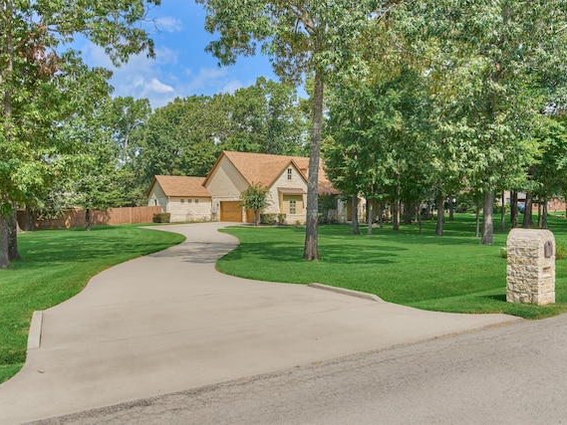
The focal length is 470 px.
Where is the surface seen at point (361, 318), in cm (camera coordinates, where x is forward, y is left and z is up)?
(783, -130, -177)

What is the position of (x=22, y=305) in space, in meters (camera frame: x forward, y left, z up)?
(9.07, 5.12, -1.82)

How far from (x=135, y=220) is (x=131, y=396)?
47924 millimetres

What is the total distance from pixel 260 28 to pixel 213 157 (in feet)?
175

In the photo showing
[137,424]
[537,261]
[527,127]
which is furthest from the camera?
[527,127]

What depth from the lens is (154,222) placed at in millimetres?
49380

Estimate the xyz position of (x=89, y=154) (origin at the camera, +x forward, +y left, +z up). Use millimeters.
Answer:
(14653, 6139, 1826)

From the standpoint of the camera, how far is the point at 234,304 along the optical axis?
29.5ft

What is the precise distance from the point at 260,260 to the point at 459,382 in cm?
1149

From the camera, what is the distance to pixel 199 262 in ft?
51.4

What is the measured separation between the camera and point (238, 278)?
12.3 m

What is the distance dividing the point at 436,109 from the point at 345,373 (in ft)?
63.3

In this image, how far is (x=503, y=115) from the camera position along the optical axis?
70.2ft

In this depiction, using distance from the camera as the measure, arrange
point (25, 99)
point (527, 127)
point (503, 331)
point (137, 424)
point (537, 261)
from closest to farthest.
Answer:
point (137, 424)
point (503, 331)
point (537, 261)
point (25, 99)
point (527, 127)

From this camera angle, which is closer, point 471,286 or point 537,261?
point 537,261

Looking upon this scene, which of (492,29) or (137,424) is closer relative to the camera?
(137,424)

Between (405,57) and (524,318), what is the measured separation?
1033 cm

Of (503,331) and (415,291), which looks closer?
(503,331)

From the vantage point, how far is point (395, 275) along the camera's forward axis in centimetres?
1255

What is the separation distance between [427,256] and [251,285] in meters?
8.47

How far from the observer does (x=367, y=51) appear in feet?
49.0

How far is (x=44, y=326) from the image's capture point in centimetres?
740

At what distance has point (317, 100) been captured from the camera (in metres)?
15.9
